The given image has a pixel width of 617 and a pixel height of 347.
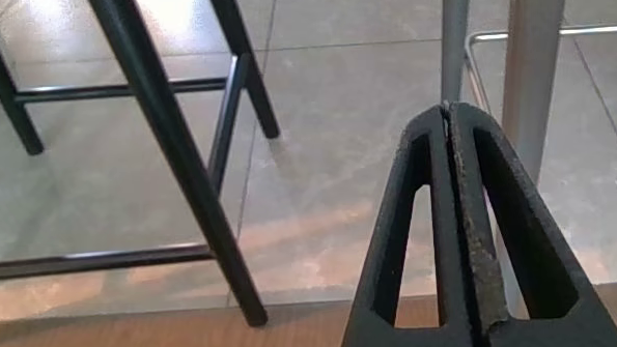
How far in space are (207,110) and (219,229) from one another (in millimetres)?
469

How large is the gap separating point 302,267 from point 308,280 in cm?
2.4

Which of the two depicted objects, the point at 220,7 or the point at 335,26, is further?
the point at 335,26

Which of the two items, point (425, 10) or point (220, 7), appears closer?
point (220, 7)

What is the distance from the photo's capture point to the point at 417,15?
1375mm

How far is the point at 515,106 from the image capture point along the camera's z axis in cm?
58.7

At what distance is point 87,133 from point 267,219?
15.80 inches

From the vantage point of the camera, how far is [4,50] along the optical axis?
1445mm

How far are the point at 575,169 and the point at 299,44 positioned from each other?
1.994 feet

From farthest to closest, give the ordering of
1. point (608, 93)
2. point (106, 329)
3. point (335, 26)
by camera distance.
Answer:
point (335, 26), point (608, 93), point (106, 329)

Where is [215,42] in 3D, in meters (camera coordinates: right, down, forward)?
(-0.183, -0.266, 1.379)

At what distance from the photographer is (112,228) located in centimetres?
104.1

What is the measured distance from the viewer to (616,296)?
2.741 feet

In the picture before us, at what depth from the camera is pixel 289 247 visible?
0.970 metres

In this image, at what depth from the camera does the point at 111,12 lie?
0.623 meters

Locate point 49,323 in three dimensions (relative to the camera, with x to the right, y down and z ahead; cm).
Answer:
(-33.6, 19.7, 93.7)

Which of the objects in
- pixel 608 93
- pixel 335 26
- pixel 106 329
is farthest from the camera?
pixel 335 26

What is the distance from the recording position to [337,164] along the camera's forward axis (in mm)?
1081

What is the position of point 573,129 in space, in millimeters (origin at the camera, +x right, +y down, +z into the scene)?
(446, -73, 1066)

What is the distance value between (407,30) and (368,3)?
0.142 m

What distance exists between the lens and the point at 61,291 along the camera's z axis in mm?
971
